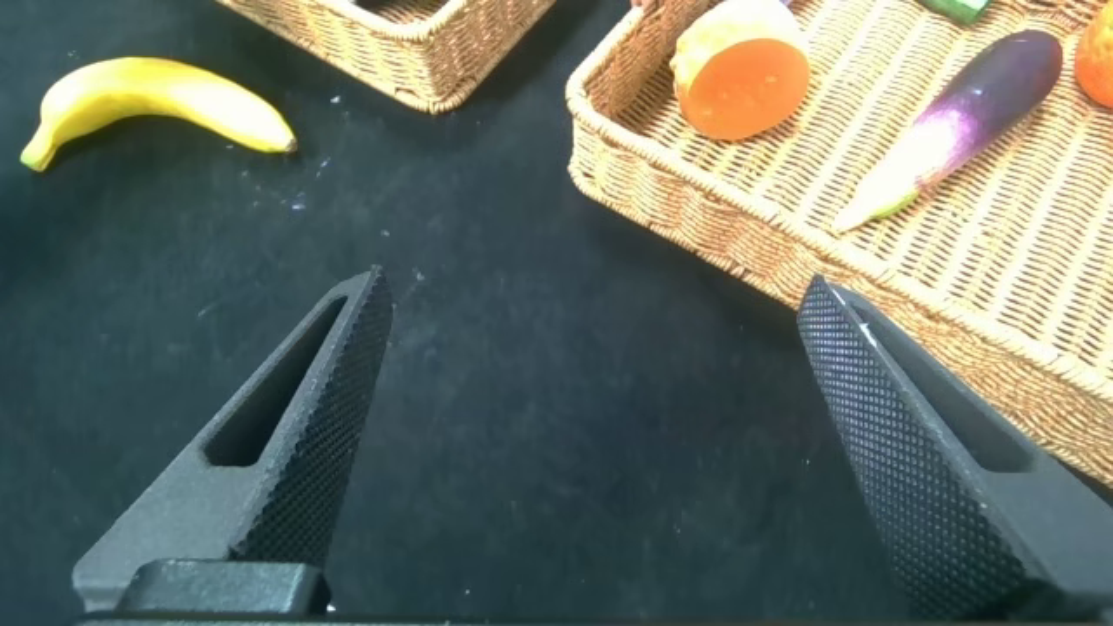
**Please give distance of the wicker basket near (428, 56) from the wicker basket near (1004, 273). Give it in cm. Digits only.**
36.3

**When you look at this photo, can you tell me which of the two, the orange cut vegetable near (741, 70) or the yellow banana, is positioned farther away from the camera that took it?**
yellow banana

